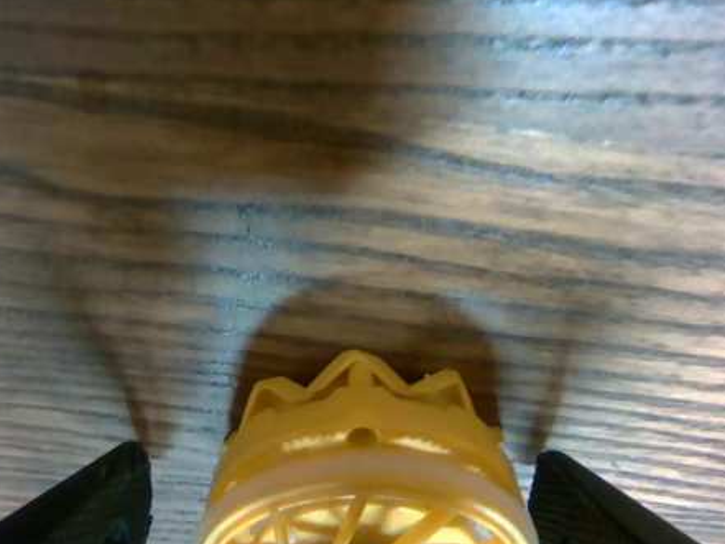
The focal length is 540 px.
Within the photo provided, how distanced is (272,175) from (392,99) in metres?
0.018

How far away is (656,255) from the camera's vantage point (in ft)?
0.254

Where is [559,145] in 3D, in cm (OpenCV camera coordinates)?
(2.5, -1.6, 6.9)

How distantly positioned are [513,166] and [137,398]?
0.235 feet

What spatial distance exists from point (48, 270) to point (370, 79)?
0.178ft

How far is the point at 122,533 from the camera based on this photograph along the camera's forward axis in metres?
0.083

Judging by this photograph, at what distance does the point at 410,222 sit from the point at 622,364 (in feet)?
0.145

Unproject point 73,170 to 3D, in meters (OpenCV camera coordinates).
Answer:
(-0.038, -0.013, 0.069)

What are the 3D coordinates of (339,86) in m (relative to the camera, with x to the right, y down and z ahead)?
(-0.003, -0.022, 0.064)

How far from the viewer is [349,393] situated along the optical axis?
0.260 feet

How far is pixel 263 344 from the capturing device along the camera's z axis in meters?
0.085

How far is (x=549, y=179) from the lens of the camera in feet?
0.233

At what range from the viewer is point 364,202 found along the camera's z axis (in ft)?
0.238

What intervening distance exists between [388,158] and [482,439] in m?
0.044

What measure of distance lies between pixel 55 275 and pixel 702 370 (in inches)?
4.08

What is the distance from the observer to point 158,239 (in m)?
0.075

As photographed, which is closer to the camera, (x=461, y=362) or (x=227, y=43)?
(x=227, y=43)

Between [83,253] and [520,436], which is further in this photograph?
[520,436]

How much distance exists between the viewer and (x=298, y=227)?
0.244 feet

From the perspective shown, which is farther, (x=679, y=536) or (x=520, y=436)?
(x=520, y=436)

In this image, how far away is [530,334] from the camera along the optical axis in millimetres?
85
